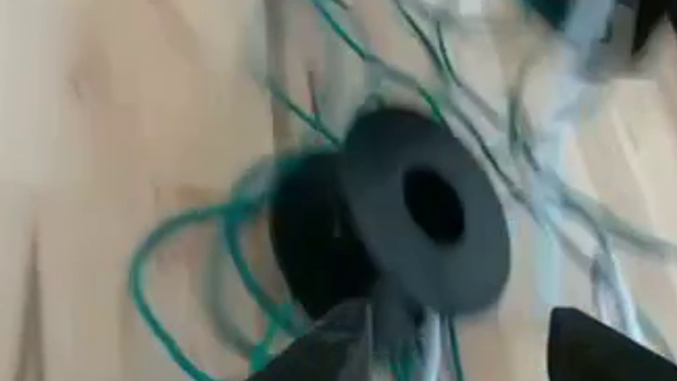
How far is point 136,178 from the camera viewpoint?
200mm

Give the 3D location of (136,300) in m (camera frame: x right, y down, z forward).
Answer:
(-0.052, 0.029, 0.181)

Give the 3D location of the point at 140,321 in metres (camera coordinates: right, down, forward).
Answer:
(-0.051, 0.034, 0.178)

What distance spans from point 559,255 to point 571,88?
0.13 m

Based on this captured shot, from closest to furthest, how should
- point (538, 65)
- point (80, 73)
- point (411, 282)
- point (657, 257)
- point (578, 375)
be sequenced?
point (578, 375) < point (411, 282) < point (80, 73) < point (657, 257) < point (538, 65)

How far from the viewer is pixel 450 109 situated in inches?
11.79

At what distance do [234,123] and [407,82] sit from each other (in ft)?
0.31

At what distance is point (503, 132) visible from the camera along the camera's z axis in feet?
1.02

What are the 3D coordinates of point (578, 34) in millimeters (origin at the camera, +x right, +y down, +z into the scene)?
(93, -61, 256)

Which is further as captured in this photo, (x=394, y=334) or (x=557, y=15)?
(x=557, y=15)

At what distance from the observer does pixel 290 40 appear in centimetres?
26.8

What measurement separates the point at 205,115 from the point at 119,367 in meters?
0.09

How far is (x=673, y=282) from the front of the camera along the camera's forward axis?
0.32 metres

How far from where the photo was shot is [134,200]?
19.6cm

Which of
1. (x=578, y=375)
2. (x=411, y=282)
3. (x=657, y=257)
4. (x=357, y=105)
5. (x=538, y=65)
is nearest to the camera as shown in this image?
(x=578, y=375)

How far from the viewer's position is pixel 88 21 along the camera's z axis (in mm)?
222

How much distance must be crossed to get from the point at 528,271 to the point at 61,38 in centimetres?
18.7

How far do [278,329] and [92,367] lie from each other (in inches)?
2.04

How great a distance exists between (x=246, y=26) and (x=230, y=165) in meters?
0.07

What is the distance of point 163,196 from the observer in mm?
202

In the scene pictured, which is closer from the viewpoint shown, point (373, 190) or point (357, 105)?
point (373, 190)

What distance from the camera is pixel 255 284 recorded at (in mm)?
201

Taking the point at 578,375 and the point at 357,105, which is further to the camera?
the point at 357,105
